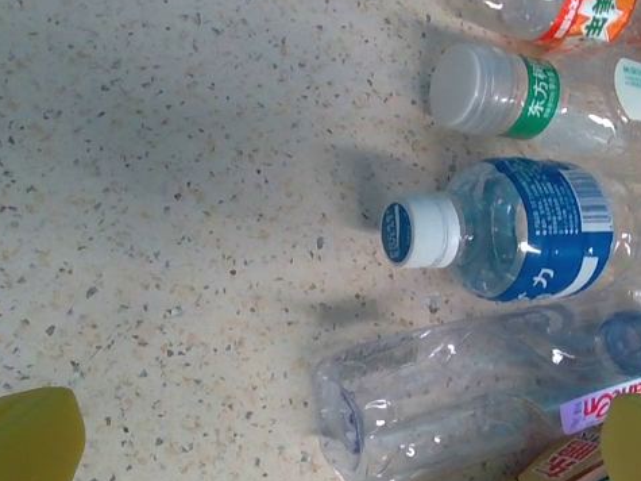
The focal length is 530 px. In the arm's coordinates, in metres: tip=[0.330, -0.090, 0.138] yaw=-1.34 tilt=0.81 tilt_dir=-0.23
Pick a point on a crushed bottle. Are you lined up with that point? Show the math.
Crushed bottle: pixel (482, 395)
Spot straight below the gripper: (205, 379)
Gap right in the image ≈ 0.093 m
Gap up in the image ≈ -0.005 m
Image right, in the arm's axes = (cos(yaw), sin(yaw)) = (cos(-1.34), sin(-1.34)) = (0.229, -0.973)
Image up, in the arm's axes = (-sin(yaw), cos(yaw)) = (0.973, 0.229)
Move = gap right × image right + gap up × image up = 0.093 × (0.229, -0.973) + (-0.005) × (0.973, 0.229) = (0.016, -0.092) m
Target = tip + move = (0.330, -0.090) + (0.016, -0.092) = (0.346, -0.182) m
Distance to move = √(0.016² + (-0.092)²) = 0.093 m
Lined up (within 0.02 m)? 0.093 ≥ 0.02, so no
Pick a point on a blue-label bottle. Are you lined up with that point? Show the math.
Blue-label bottle: pixel (509, 230)
Spot straight below the gripper: (205, 379)
Gap right in the image ≈ 0.104 m
Gap up in the image ≈ 0.057 m
Image right, in the arm's axes = (cos(yaw), sin(yaw)) = (cos(-1.34), sin(-1.34)) = (0.229, -0.973)
Image up, in the arm's axes = (-sin(yaw), cos(yaw)) = (0.973, 0.229)
Move = gap right × image right + gap up × image up = 0.104 × (0.229, -0.973) + 0.057 × (0.973, 0.229) = (0.079, -0.088) m
Target = tip + move = (0.330, -0.090) + (0.079, -0.088) = (0.409, -0.178) m
Distance to move = √(0.079² + (-0.088)²) = 0.118 m
Lined up (within 0.02 m)? 0.118 ≥ 0.02, so no
